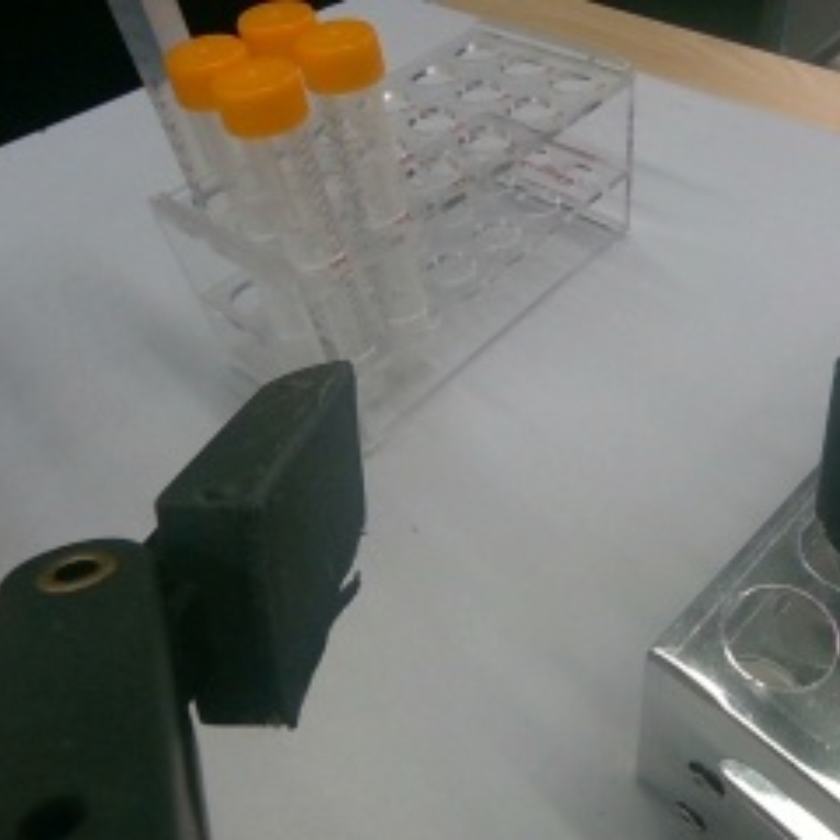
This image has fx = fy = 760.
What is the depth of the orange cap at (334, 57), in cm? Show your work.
True size ≈ 2.0 cm
Endpoints: (302, 66), (380, 47)
Size in pixels = sqrt((380 - 302)^2 + (66 - 47)^2) = 80 px
Distance from the camera = focal length * true size / size in pixels = 760 * 2.0 / 80 = 19.0 cm
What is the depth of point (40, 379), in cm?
29.4
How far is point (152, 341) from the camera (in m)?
0.304
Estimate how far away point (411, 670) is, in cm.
20.7
